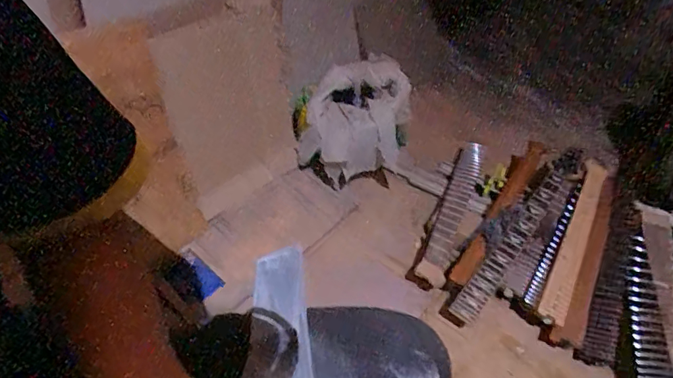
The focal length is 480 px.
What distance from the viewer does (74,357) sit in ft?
1.18

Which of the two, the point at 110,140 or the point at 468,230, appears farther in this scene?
the point at 468,230

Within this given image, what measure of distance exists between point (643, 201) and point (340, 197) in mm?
766

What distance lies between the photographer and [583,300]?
1036 mm

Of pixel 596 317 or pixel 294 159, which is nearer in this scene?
pixel 596 317

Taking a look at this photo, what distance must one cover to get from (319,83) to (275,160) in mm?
257

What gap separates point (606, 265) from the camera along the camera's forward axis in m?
1.07

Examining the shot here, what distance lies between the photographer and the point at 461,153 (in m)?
1.33

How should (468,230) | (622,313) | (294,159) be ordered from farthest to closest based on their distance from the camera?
1. (294,159)
2. (468,230)
3. (622,313)

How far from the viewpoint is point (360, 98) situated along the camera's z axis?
1282 mm

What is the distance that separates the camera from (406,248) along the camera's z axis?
1219mm

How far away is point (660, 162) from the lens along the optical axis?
1.12 meters

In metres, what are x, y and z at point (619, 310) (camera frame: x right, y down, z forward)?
(0.598, 0.257, 1.009)

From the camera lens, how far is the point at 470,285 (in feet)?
3.34

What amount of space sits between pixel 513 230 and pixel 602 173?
0.978 feet

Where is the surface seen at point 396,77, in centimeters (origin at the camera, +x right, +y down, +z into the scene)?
(15.3, -28.6, 122.1)

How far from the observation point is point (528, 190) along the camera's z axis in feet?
3.97

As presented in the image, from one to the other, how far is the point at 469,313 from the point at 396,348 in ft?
2.09

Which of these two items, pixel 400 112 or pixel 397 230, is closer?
pixel 397 230

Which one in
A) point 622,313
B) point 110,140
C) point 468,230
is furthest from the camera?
point 468,230

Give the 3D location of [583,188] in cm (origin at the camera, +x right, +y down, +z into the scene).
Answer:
(62.1, -0.1, 119.7)

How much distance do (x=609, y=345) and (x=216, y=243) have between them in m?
0.90

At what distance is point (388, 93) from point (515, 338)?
666 millimetres
